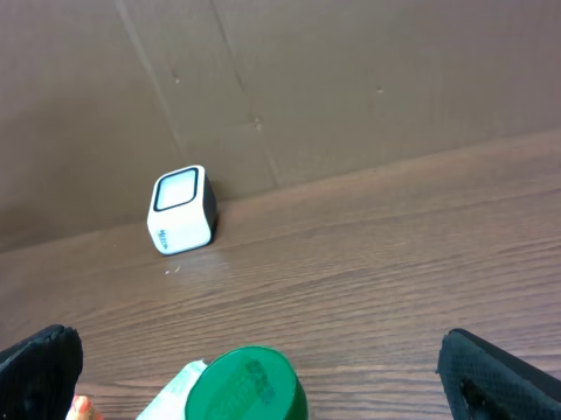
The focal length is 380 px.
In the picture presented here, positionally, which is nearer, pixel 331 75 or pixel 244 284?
pixel 244 284

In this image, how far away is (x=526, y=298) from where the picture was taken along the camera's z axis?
30.7cm

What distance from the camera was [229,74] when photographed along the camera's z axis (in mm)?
571

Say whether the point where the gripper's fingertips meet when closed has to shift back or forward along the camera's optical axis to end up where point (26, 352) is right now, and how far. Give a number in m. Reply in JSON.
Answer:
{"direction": "back", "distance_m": 0.021}

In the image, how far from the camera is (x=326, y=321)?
35.0 centimetres

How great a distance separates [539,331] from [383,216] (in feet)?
0.720

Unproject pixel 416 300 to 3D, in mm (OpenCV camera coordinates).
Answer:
(119, 80, 339)

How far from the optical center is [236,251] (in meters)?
0.511

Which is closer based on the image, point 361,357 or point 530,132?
point 361,357

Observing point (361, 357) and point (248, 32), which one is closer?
point (361, 357)

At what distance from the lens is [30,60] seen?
2.014ft

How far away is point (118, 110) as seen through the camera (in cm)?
63.1

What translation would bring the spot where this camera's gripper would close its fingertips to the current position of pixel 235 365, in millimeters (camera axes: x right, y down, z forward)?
(-22, 58, 129)

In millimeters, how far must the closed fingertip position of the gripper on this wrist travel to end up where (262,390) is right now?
126

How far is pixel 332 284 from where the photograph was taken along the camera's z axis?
39.4cm

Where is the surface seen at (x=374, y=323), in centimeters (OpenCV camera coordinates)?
(8.1, 9.8, 33.1)

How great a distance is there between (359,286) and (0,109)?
715 millimetres

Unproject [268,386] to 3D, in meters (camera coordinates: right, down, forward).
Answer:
(-0.007, 0.096, 0.205)

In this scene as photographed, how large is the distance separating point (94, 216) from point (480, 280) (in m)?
0.698

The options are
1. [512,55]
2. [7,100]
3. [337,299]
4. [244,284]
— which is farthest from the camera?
[7,100]

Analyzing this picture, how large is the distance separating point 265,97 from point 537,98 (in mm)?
371

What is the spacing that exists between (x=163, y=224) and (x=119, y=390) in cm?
23.9

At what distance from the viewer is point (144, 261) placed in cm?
57.0

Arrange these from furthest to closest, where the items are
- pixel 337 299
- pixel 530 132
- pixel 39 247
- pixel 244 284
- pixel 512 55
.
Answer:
pixel 39 247, pixel 530 132, pixel 512 55, pixel 244 284, pixel 337 299

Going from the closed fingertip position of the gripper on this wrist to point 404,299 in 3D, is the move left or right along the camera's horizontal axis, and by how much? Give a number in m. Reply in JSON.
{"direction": "right", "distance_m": 0.116}

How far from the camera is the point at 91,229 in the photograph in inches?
30.54

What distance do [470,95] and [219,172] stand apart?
0.399m
